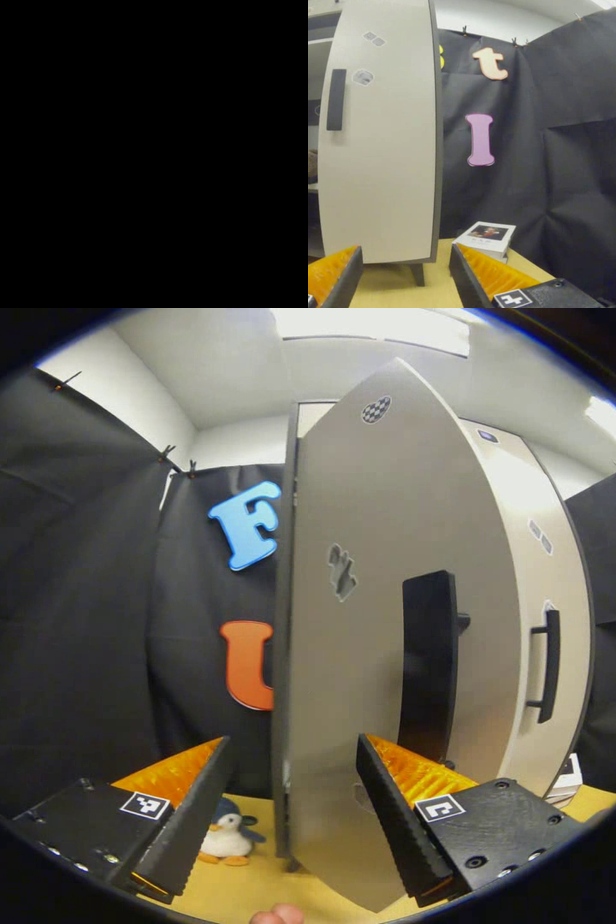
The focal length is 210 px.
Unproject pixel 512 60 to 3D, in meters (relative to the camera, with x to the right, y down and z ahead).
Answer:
(0.374, -0.684, 1.178)

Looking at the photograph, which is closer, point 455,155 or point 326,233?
point 326,233

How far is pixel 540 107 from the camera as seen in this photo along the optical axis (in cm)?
114.1

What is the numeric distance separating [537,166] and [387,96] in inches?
38.35

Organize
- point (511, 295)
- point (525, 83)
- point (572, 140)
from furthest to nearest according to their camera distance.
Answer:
point (525, 83) → point (572, 140) → point (511, 295)

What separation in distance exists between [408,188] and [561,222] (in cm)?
101.3

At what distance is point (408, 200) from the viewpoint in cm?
40.3

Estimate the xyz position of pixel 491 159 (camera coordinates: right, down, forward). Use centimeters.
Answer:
(15.6, 3.0, 105.9)

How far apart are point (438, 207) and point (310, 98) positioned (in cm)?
65.7

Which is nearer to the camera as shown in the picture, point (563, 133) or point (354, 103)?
point (354, 103)

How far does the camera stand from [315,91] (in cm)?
59.3

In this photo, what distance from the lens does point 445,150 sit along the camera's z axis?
979 mm

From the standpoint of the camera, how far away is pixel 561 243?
0.999 m

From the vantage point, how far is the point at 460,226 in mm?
1006

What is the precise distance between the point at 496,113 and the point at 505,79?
10.93 inches

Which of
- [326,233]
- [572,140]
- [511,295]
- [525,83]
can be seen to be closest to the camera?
[511,295]

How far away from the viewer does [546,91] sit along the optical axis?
43.43 inches

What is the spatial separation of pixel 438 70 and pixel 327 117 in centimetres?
28.7

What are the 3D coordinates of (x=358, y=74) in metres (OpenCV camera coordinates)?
(-0.206, -0.201, 0.362)

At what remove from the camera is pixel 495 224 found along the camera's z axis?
2.535 feet

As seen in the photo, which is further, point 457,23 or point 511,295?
point 457,23

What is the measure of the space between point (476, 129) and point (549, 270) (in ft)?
3.575

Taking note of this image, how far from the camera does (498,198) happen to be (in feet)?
3.544
